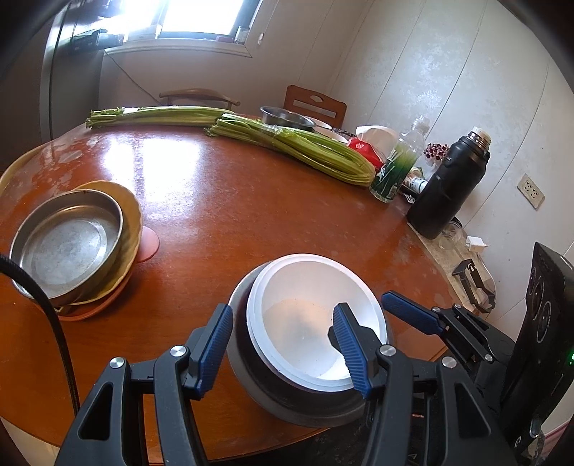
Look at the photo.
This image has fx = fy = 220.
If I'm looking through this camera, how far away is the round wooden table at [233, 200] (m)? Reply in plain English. In this image, the depth of the round wooden table at [233, 200] is roughly 0.302m.
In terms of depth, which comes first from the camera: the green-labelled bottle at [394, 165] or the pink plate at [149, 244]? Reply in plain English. Between the green-labelled bottle at [394, 165] and the pink plate at [149, 244], the one more in the foreground is the pink plate.
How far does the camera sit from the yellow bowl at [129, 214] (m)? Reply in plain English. From where the picture was taken, the yellow bowl at [129, 214] is about 0.170m away.
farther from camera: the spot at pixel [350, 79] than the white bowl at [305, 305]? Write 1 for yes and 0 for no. 1
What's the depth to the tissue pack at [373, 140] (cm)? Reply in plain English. From the lens, the tissue pack at [373, 140] is about 49.5cm away.
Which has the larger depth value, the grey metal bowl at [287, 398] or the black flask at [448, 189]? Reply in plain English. As for the grey metal bowl at [287, 398] and the black flask at [448, 189], the farther away is the black flask.
